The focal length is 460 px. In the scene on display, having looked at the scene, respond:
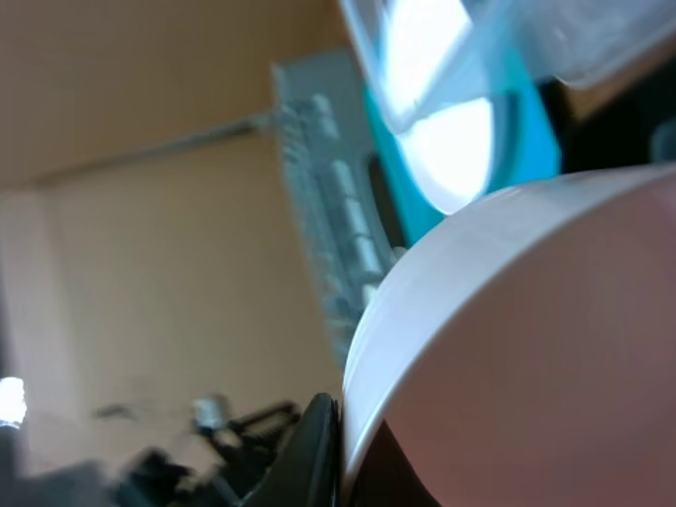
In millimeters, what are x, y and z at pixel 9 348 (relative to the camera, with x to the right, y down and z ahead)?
(-765, 221, 1061)

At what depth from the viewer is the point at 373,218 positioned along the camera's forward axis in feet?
1.96

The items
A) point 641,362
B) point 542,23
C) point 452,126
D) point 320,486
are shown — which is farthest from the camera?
point 452,126

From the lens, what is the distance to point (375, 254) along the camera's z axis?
23.31 inches

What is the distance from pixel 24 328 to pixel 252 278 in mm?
539

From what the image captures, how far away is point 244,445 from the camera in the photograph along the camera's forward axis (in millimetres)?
513

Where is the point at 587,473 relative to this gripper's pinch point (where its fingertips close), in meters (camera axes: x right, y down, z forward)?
(0.070, 0.028, 0.033)

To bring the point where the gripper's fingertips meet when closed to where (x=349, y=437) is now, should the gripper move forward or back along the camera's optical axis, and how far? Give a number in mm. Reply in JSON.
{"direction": "back", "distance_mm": 24}

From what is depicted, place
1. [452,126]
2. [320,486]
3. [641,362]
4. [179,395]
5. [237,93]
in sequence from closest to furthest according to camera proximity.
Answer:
[320,486] → [641,362] → [452,126] → [237,93] → [179,395]

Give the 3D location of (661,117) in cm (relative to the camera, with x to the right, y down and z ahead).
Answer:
(13.2, -5.6, 18.4)

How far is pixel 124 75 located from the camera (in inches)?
26.54

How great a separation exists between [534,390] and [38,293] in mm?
1218

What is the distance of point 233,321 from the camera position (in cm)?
112.1

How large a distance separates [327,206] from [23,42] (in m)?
0.42

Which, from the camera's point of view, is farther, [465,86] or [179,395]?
[179,395]

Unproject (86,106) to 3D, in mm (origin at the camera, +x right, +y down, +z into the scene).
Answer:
(-399, -234, 722)

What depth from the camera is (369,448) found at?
0.223ft

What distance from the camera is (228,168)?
1.17 m

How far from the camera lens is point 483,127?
0.32m

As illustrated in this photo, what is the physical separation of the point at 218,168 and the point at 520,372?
1128 mm

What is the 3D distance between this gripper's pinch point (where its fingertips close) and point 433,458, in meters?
0.04

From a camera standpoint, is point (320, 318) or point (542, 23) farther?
point (320, 318)

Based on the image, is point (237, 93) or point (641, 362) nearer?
point (641, 362)

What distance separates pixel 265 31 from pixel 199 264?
2.046 ft

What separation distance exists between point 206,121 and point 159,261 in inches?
15.59

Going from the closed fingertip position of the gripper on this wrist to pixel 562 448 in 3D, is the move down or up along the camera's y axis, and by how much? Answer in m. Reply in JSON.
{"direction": "down", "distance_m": 0.021}

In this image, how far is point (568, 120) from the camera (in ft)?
0.81
